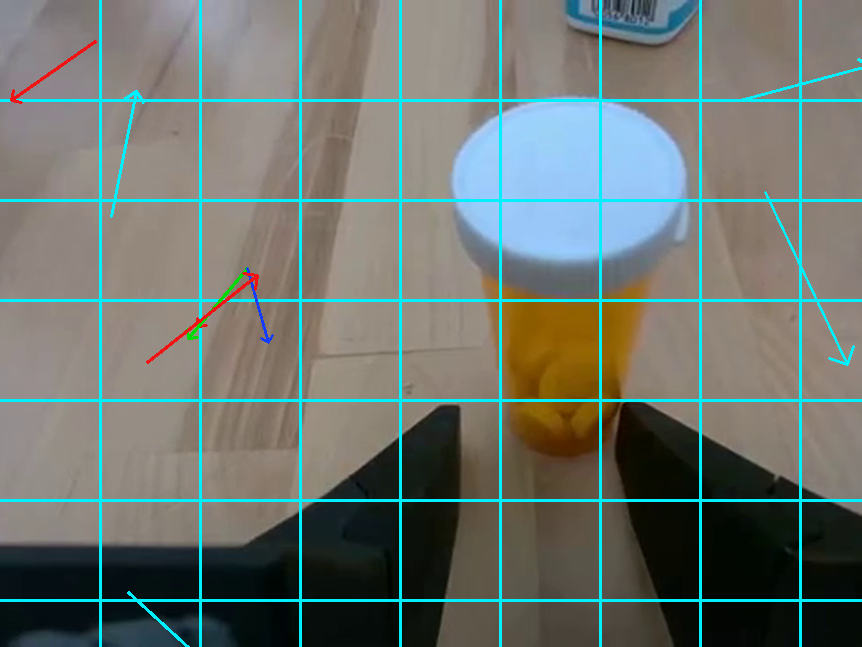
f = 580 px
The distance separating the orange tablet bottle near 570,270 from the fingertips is 5.0 centimeters.
